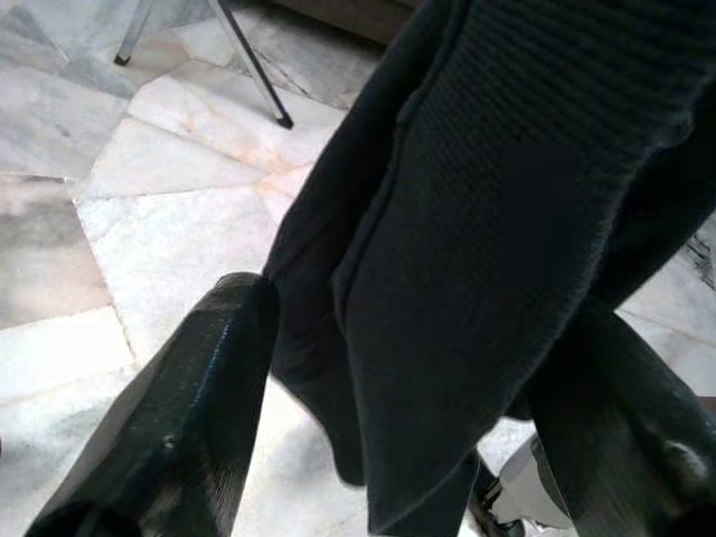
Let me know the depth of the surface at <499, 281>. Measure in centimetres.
I'd say 6.5 centimetres.
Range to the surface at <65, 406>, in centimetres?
Roughly 67.9 centimetres.
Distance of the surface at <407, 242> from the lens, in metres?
0.082 metres from the camera.
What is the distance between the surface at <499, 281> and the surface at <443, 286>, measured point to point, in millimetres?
11 millimetres or so.
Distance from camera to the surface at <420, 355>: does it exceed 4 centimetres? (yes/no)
Yes.
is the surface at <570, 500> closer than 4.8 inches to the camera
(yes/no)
Yes.
